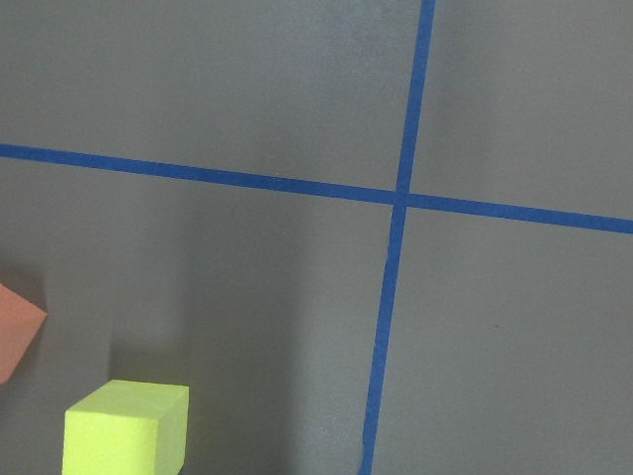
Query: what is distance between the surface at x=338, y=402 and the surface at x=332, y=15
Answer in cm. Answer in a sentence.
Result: As the crow flies, the surface at x=338, y=402 to the surface at x=332, y=15 is 28.9cm.
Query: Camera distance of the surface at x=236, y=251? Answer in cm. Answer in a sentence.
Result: The camera sees the surface at x=236, y=251 at a depth of 34.6cm.
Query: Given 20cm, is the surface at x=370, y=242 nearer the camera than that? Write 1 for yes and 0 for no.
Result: 0
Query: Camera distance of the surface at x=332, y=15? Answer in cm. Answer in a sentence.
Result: The scene depth at the surface at x=332, y=15 is 33.9cm.
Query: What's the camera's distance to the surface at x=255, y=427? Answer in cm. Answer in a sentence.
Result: The scene depth at the surface at x=255, y=427 is 34.8cm.
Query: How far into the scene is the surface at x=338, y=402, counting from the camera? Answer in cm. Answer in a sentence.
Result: The depth of the surface at x=338, y=402 is 34.5cm.
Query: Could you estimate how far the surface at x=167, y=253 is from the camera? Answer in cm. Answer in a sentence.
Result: The surface at x=167, y=253 has a depth from the camera of 34.8cm.
